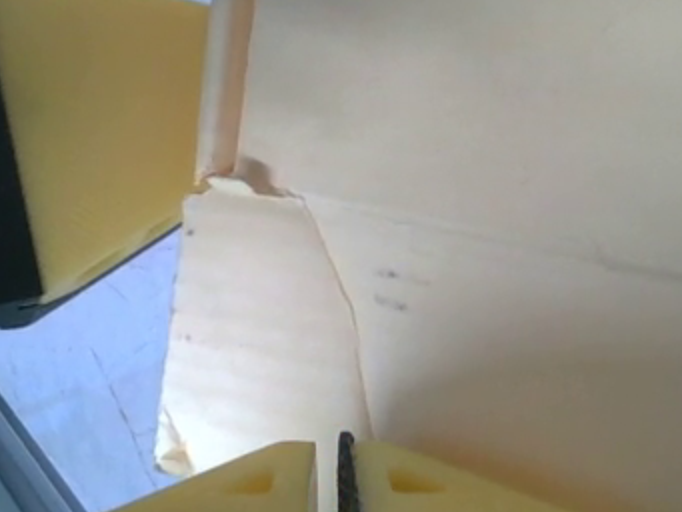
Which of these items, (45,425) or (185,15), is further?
(45,425)

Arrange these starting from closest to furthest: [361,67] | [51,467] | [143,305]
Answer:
[361,67]
[143,305]
[51,467]

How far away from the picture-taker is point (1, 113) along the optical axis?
113mm

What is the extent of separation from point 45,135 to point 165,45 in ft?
0.08

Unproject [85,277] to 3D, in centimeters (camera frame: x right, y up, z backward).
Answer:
(-3.8, -0.3, -11.7)

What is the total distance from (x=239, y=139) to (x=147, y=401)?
0.334 feet

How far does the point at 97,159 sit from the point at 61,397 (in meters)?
0.13

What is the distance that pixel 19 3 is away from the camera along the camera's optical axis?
0.387ft

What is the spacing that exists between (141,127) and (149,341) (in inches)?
3.50

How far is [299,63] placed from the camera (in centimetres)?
11.2

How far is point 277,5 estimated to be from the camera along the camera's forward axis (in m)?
0.12

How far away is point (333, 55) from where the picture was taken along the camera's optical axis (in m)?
0.11

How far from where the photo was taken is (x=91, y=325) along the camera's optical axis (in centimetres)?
21.8

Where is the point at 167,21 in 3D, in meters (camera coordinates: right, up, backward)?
(-0.029, 0.039, -0.127)

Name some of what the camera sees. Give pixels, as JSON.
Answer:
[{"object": "box", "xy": [609, 85]}]

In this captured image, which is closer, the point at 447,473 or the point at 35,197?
the point at 447,473

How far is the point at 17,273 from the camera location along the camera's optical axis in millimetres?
110

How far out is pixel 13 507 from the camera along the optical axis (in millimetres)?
254
